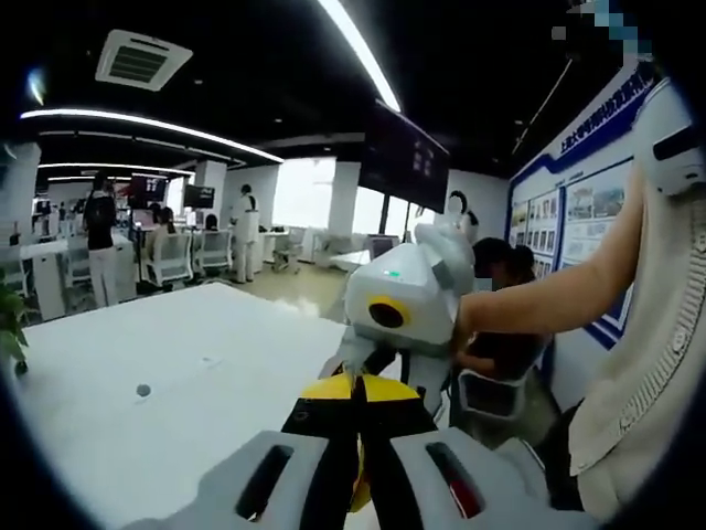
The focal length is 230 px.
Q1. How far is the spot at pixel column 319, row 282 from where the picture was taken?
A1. 420.7 centimeters

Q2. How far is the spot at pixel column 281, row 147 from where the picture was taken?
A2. 453.2 centimeters

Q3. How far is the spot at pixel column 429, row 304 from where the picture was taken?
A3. 12.8 centimeters

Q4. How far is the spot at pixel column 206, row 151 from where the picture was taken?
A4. 448.1 centimeters

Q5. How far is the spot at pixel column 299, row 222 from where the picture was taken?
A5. 541.9 centimeters

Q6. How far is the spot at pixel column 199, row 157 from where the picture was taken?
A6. 487.6 centimeters

